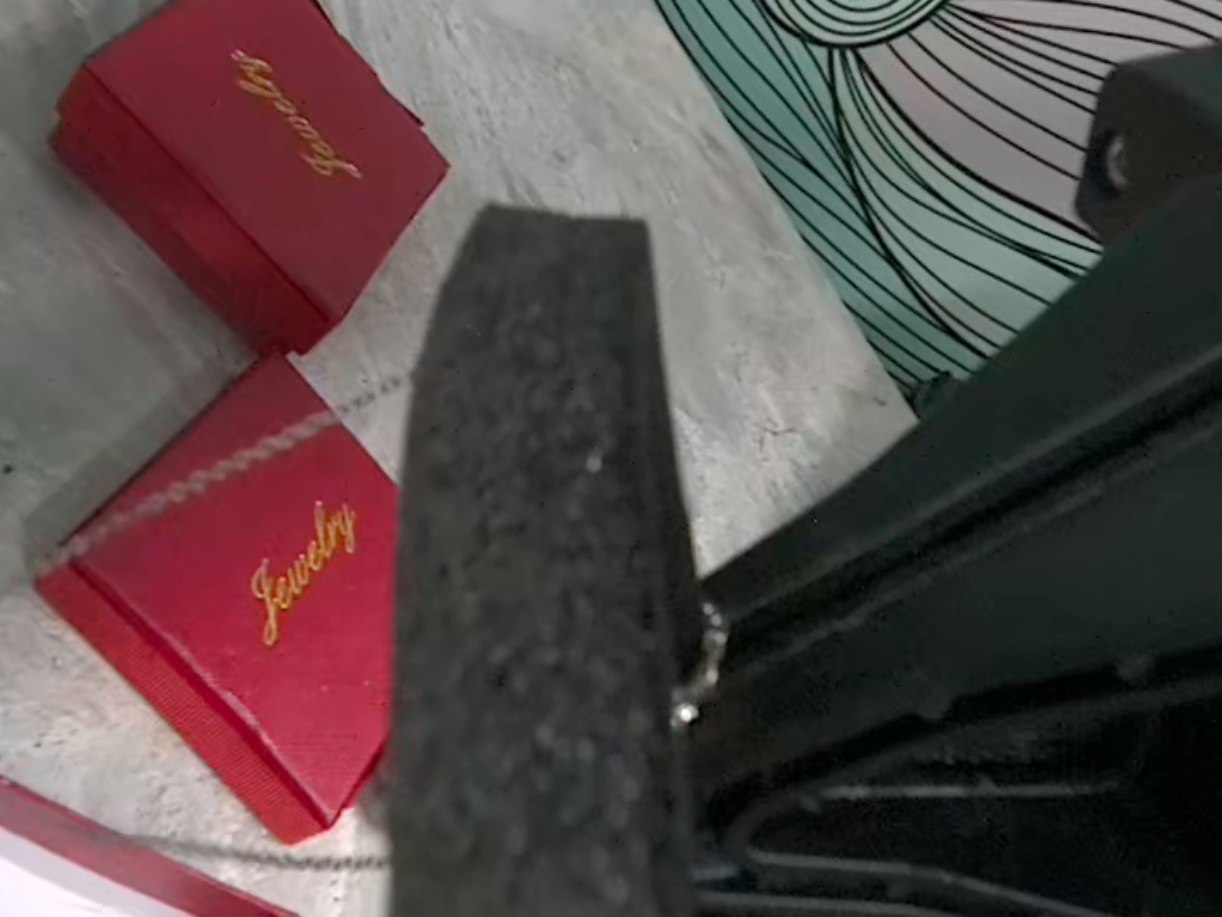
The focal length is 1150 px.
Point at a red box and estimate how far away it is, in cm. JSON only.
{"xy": [236, 130], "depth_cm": 30.2}
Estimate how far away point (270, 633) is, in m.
0.27
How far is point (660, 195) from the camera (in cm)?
51.5
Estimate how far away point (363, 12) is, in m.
0.42
